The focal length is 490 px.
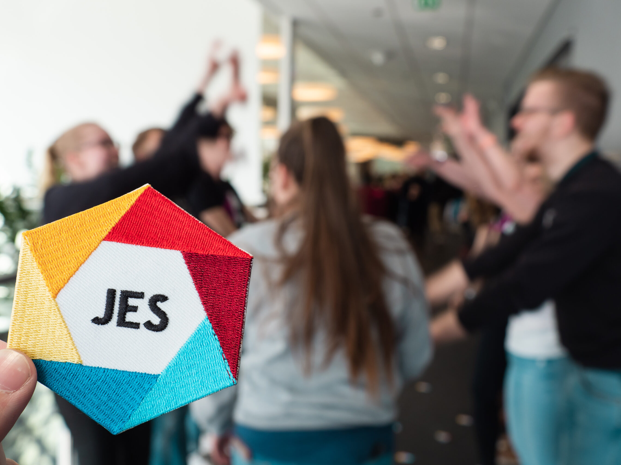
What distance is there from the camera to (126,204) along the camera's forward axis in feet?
0.89

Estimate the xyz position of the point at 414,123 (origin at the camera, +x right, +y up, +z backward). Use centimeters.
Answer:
(396, 417, -1870)

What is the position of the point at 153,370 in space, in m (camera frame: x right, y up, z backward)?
(-0.09, -0.08, -0.28)

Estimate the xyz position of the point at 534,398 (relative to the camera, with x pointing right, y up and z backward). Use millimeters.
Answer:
(818, -606, -1803)

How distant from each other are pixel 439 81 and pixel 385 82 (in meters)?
1.11

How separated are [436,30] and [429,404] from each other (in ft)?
16.2

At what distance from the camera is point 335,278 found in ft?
3.76

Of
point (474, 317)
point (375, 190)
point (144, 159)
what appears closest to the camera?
point (144, 159)

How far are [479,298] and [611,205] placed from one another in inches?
17.4

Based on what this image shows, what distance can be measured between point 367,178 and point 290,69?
6.43 m

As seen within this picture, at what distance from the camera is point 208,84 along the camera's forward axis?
1550 mm

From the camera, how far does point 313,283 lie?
1149 millimetres

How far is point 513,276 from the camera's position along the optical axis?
4.17 ft

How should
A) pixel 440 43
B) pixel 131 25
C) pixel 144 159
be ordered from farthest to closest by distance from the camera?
pixel 440 43 → pixel 131 25 → pixel 144 159

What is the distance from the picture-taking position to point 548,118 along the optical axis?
1614 millimetres

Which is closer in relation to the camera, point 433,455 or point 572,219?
point 572,219

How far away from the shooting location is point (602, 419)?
1.40 meters

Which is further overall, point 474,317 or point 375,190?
point 375,190

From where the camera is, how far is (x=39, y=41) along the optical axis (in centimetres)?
381

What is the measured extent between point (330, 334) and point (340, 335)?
0.08ft

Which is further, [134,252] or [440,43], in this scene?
[440,43]

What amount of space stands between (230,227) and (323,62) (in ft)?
25.8

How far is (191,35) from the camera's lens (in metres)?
4.47
